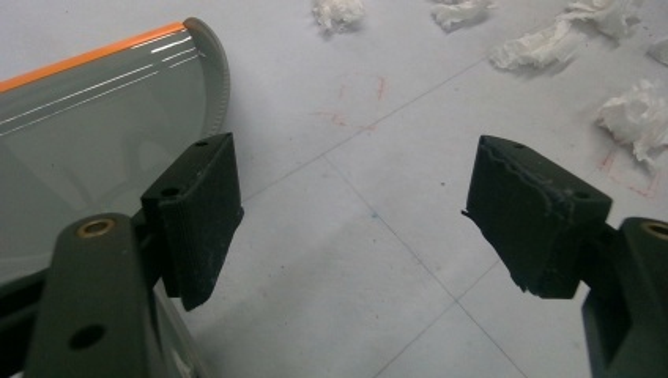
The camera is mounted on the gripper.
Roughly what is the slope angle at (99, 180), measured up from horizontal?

1°.

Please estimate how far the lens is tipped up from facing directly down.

31°.

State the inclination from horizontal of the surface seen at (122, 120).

0°.

